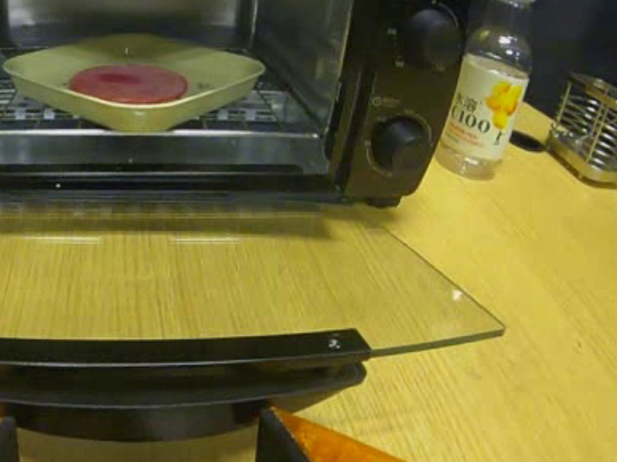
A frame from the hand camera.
From this vantage point, how far off is the black electric oven at (x=407, y=74)?
Answer: Approx. 0.262 metres.
Is the round dark red food at (x=126, y=83) further back in the scene than the spot at (x=5, y=322)? Answer yes or no.
Answer: Yes.
In this image, is the spot at (x=281, y=104) over 0.2 metres away from the camera? Answer yes or no.
Answer: Yes.
how far away is the spot at (x=190, y=427) from the camera in this shot
Answer: Approx. 0.139 metres.
Report the depth value at the spot at (x=224, y=88).
Answer: Approx. 0.290 metres.
Let me know the depth of the spot at (x=541, y=118).
Answer: Approx. 0.611 metres.
What's the camera's distance to the spot at (x=228, y=78)?
Answer: Approx. 0.318 metres.
The spot at (x=171, y=155): more than 0.2 metres from the lens or not? Answer yes or no.
Answer: Yes.
